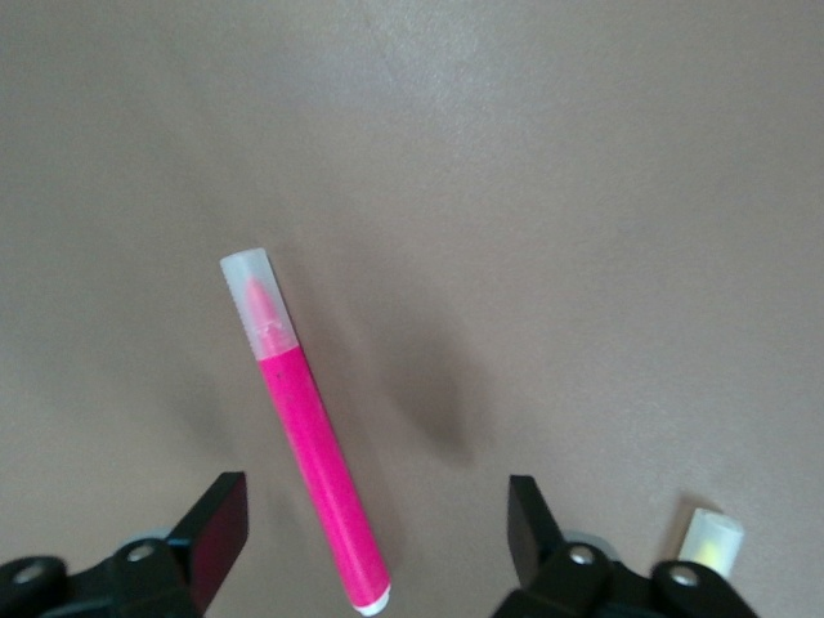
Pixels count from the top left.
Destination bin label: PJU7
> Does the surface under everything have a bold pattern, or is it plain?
Plain, with soft shadows
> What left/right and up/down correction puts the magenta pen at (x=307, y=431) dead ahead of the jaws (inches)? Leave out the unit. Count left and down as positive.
1.0, -0.7
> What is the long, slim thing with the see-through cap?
It looks like a bright pink marker with its cap on.
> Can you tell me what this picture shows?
A pink capped marker lies on a plain greyish-beige surface between two black gripper fingers, with a whitish translucent tip of something with yellow inside peeking out at the lower right.
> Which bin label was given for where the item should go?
PJU7
